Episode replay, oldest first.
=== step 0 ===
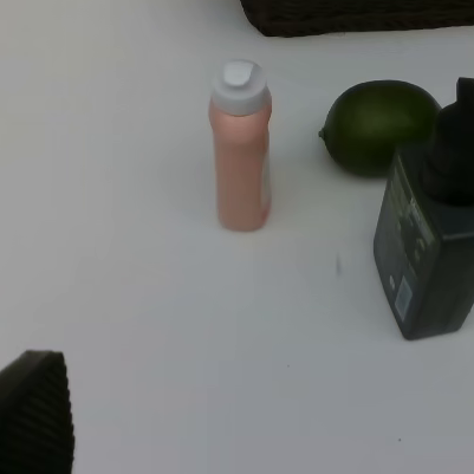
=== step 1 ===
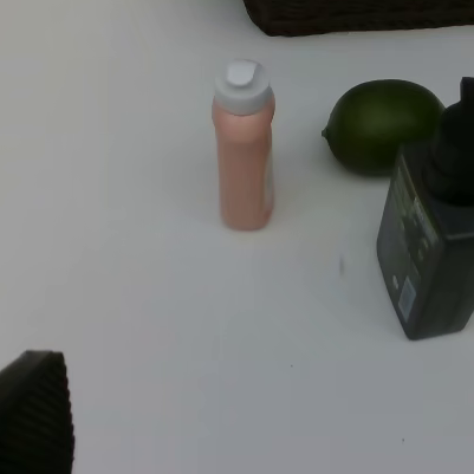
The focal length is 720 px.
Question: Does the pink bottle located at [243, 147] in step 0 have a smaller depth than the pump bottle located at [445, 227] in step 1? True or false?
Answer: False

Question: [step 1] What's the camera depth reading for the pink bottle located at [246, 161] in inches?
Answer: 15

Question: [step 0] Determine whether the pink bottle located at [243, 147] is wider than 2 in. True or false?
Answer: False

